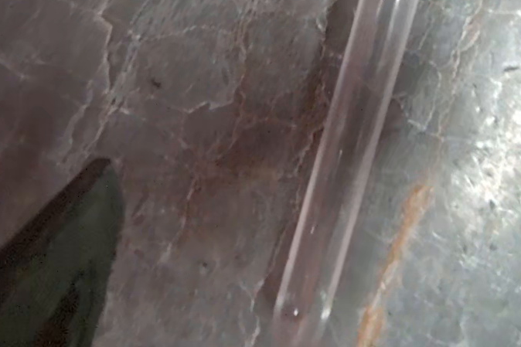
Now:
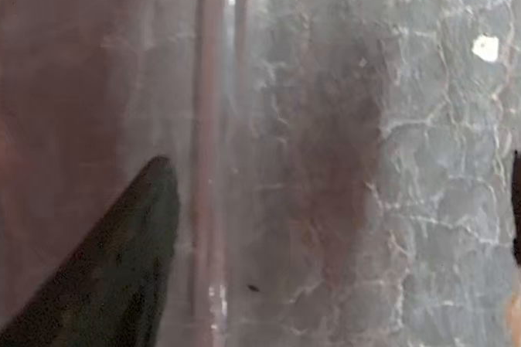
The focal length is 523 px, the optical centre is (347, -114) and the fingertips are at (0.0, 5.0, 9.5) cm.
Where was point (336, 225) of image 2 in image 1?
[269, 52]
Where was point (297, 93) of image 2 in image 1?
out of view
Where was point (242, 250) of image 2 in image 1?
[159, 40]
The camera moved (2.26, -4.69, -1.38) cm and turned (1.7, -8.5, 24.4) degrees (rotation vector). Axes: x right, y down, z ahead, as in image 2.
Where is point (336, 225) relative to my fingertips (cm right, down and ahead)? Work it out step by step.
Same point in image 1: (269, 52)
Lens distortion: small, but non-square pixels can throw off triangulation
Depth by eye ≈ 15.4 cm
Right of the camera ≈ -0.3 cm
Down from the camera ≈ 9.3 cm
From the fingertips = (right, down, depth) - fingertips = (-0.3, 9.3, 15.4) - (0.0, 5.0, 9.5) = (-0.3, 4.3, 5.9) cm
Is that point where the fingertips would close? no
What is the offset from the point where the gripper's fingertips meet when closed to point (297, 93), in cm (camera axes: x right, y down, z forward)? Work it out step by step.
Same point in image 1: out of view, so can't triangulate
Depth by eye ≈ 15.8 cm
Right of the camera ≈ -1.5 cm
Down from the camera ≈ 5.8 cm
From the fingertips = (right, down, depth) - fingertips = (-1.5, 5.8, 15.8) - (0.0, 5.0, 9.5) = (-1.5, 0.8, 6.3) cm
Is that point where the fingertips would close? no
